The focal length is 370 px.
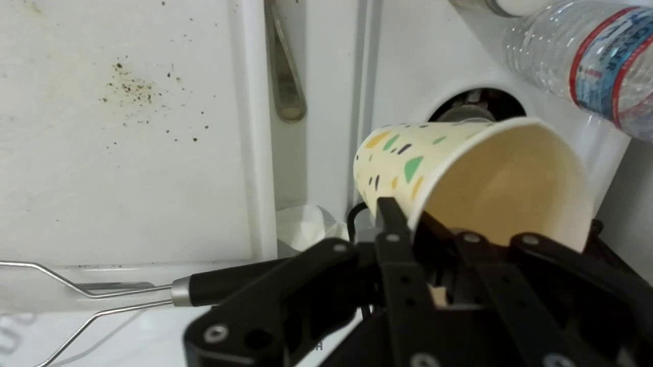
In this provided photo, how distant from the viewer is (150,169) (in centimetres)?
27.1

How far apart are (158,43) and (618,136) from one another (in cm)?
38.7

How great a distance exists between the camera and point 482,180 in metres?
0.205

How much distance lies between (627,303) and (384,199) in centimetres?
8.9

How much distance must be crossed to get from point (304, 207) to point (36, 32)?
22.7 cm

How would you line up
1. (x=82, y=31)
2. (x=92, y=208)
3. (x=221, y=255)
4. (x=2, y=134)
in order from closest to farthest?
1. (x=82, y=31)
2. (x=2, y=134)
3. (x=92, y=208)
4. (x=221, y=255)

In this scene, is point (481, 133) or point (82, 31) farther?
point (82, 31)

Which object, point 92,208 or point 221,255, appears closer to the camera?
point 92,208

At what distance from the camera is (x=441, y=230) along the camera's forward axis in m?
0.133

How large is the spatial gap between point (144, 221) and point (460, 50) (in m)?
0.294

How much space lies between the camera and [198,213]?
0.294 metres

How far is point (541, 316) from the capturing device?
0.267 ft

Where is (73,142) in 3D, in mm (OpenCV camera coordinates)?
(-175, -29, 256)

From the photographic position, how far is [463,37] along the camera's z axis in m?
0.311

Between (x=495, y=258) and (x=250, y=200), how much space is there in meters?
0.212

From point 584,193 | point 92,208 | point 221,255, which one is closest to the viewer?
point 584,193

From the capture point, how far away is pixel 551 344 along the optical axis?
73 mm

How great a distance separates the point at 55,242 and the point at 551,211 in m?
0.346

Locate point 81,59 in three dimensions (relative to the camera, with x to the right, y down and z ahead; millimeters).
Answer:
(-152, -77, 230)

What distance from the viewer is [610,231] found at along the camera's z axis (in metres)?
0.407

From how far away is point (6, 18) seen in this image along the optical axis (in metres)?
0.216

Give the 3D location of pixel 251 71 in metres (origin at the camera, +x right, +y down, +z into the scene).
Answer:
(-0.051, -0.075, 0.245)

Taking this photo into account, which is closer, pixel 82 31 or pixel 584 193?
pixel 584 193
